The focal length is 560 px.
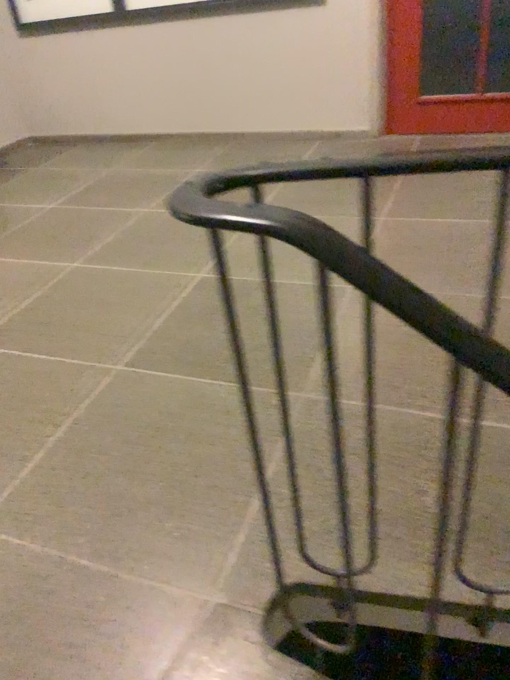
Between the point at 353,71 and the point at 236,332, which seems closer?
the point at 236,332

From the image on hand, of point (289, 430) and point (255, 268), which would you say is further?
point (255, 268)

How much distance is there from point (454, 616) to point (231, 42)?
3818 millimetres

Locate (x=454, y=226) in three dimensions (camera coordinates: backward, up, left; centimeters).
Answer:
(-259, 49, -92)

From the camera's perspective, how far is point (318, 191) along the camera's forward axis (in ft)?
10.3

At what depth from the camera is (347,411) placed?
163cm

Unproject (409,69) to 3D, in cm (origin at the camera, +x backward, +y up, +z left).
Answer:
(-363, 170, -100)

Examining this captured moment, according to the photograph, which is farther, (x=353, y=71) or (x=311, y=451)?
(x=353, y=71)

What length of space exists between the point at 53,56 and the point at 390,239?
10.9 feet

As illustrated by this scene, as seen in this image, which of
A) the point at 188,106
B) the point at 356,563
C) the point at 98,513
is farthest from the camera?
the point at 188,106

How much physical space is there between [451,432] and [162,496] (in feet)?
2.62

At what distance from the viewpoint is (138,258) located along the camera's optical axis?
2.71m

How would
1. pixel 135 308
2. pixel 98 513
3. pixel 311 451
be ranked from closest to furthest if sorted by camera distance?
1. pixel 98 513
2. pixel 311 451
3. pixel 135 308

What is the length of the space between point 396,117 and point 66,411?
3.04 metres

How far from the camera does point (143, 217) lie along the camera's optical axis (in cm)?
315

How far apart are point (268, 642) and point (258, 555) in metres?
0.19

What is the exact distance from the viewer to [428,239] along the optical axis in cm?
251

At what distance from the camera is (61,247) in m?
2.93

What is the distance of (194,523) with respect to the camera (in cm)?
138

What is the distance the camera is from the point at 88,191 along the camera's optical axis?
3674 millimetres

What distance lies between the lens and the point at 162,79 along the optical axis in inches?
167

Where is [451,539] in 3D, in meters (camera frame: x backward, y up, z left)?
(-1.29, -0.48, -0.45)

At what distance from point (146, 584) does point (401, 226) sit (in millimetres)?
2006
